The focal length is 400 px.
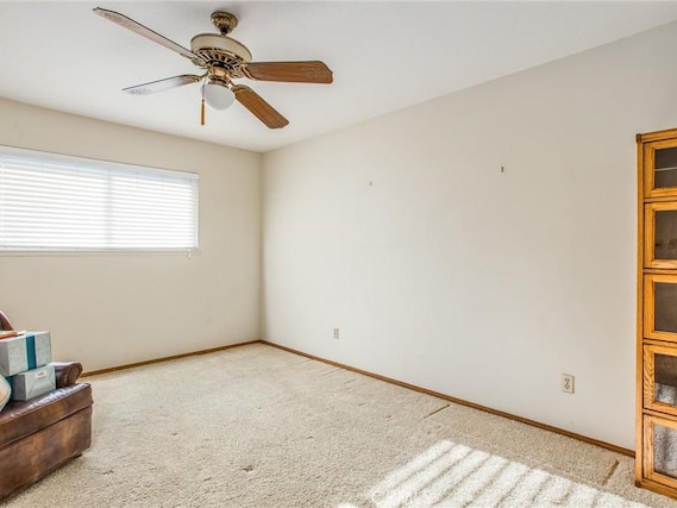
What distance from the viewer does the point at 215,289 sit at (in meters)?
4.75

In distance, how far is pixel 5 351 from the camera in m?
2.06

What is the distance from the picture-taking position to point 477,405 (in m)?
2.98

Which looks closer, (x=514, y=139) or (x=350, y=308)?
(x=514, y=139)

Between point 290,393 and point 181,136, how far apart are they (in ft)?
9.77

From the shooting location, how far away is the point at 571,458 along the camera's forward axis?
2.24m

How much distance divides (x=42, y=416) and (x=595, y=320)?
3.12 meters

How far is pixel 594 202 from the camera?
7.88 feet

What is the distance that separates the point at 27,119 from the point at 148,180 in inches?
42.6

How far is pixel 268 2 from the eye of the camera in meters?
2.01

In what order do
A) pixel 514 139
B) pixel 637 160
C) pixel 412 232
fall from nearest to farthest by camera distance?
pixel 637 160, pixel 514 139, pixel 412 232

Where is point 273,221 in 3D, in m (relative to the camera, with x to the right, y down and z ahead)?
(-0.81, -0.40, 5.00)

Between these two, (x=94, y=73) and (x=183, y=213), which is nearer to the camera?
(x=94, y=73)

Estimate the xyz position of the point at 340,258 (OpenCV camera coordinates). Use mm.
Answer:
(27, 50, 4129)

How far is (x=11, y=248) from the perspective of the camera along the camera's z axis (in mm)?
3451

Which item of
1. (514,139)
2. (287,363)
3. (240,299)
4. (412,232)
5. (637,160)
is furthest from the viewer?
(240,299)

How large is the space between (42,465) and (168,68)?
247cm

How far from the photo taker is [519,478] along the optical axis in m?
2.07

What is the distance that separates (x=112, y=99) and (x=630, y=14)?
3619 mm

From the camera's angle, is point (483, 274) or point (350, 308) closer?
point (483, 274)

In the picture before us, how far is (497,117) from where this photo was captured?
2864 millimetres

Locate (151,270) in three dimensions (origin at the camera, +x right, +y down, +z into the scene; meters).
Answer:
(-1.96, 0.18, 4.23)

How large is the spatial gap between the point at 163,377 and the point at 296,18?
3.22m
